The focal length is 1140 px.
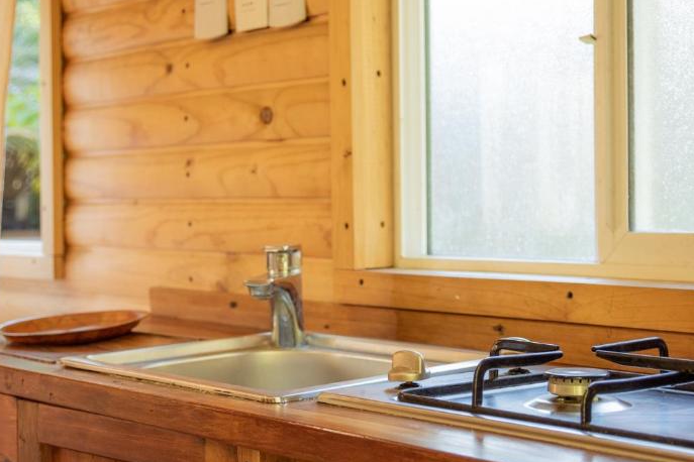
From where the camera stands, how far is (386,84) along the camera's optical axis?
87.1 inches

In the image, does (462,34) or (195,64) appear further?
(195,64)

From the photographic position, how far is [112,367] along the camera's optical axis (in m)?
1.78

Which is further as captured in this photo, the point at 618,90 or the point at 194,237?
the point at 194,237

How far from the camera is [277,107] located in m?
2.38

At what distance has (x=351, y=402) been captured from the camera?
1.45m

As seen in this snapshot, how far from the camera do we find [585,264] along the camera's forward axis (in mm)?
1925

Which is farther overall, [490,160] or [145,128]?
[145,128]

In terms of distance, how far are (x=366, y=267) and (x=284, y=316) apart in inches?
7.6

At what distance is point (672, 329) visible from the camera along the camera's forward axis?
1.68m

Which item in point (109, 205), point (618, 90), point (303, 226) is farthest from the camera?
point (109, 205)

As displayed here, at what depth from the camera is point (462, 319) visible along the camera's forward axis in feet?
6.57

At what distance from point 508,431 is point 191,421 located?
0.48m

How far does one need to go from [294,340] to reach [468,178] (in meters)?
0.45

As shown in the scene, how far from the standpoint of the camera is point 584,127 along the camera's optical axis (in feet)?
6.42

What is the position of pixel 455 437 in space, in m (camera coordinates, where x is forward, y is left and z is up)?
(1.26, -0.12, -0.23)

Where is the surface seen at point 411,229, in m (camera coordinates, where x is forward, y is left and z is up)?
(2.22, -0.13, 0.00)

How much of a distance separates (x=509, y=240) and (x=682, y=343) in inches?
18.6

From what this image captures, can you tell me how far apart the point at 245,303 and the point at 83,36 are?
896 mm

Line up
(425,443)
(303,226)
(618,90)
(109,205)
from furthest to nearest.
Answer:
(109,205) → (303,226) → (618,90) → (425,443)

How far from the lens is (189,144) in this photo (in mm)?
2602

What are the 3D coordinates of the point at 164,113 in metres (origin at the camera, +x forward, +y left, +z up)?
(2.66, 0.43, 0.27)

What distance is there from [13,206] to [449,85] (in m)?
1.93
